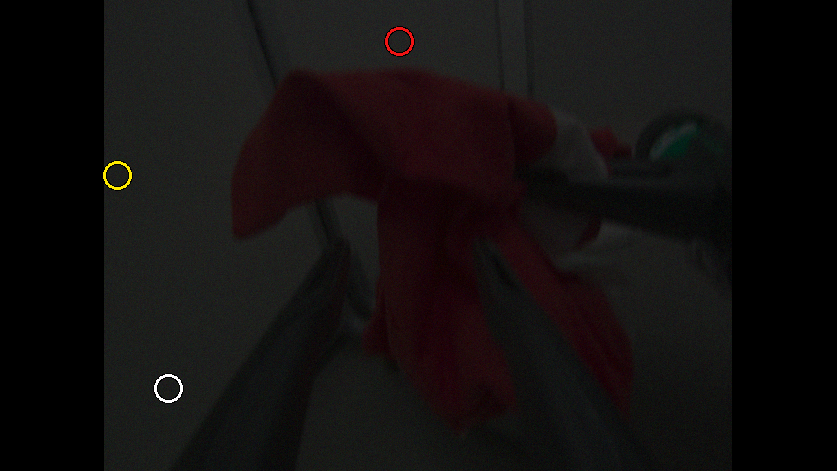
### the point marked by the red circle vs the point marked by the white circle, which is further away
the point marked by the red circle

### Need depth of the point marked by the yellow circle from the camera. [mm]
Looks like 417 mm.

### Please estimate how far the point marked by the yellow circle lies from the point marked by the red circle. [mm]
722 mm or so.

